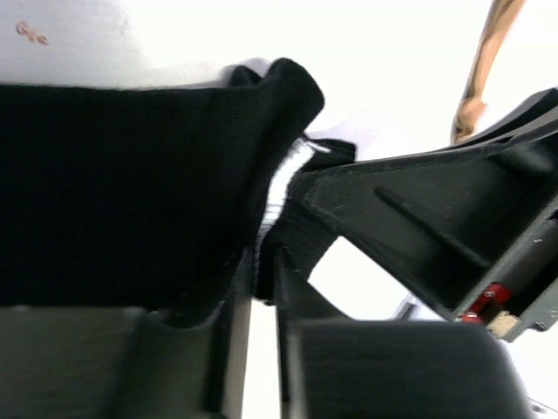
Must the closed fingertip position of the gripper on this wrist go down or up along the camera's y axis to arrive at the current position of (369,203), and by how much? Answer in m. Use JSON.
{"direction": "up", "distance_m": 0.021}

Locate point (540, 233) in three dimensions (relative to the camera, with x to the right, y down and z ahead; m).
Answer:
(0.091, 0.008, 0.117)

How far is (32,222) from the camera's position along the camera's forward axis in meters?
0.09

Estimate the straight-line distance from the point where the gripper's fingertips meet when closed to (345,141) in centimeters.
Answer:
9.2

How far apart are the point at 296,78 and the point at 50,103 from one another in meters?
0.09

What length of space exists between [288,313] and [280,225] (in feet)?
0.28

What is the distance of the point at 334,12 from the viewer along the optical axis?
0.15 m

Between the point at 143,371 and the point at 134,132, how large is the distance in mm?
76

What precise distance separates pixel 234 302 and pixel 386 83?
189mm

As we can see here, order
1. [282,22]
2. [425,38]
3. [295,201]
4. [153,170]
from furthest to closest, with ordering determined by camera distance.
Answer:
[425,38] > [295,201] > [282,22] > [153,170]

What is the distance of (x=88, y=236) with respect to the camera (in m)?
0.10

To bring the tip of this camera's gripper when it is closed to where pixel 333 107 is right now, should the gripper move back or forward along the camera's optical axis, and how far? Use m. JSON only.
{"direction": "forward", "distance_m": 0.032}

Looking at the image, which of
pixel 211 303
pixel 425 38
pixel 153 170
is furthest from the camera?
pixel 425 38

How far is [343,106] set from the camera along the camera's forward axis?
18.9 cm

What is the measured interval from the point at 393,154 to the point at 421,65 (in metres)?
0.07

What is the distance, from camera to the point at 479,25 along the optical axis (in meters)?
0.34

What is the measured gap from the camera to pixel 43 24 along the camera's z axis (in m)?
0.07

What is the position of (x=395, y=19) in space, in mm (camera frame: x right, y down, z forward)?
(70, -114, 201)

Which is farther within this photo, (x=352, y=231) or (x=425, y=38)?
(x=425, y=38)

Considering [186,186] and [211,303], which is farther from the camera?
[186,186]

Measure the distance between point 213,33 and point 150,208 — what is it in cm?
6.0

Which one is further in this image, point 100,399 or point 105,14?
point 105,14

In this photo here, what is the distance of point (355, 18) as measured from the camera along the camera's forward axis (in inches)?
6.65

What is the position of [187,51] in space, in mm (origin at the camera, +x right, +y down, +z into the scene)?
(-28, -49, 104)

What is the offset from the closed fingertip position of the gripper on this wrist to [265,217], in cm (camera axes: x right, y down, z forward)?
(0.0, -1.5, 0.5)

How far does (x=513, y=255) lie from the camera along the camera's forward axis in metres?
0.12

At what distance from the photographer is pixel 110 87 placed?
0.297 ft
